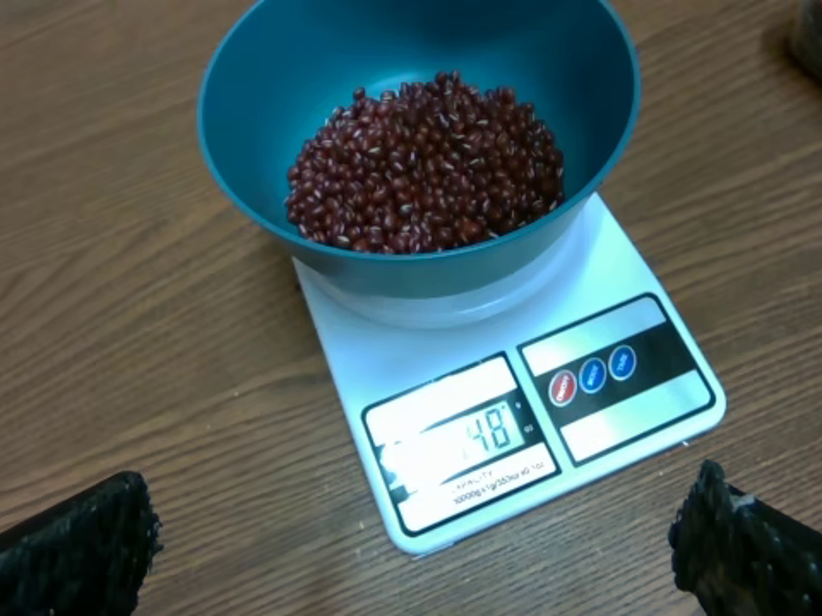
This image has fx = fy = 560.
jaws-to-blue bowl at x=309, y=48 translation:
Left by 5.5 centimetres, up by 6.8 centimetres, forward by 21.7 centimetres.
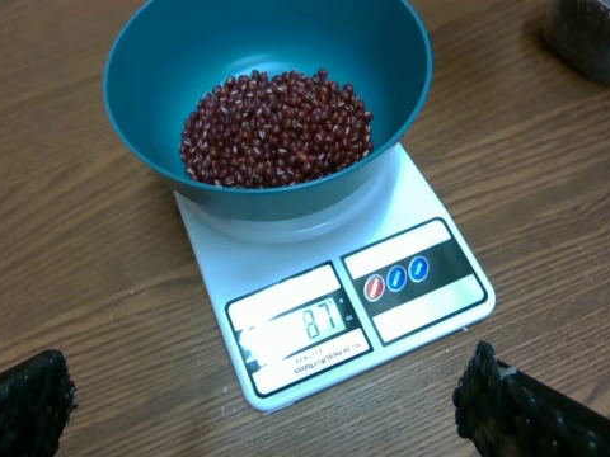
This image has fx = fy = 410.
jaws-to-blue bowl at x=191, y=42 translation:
Left by 5.3 centimetres, up by 6.4 centimetres, forward by 21.9 centimetres.
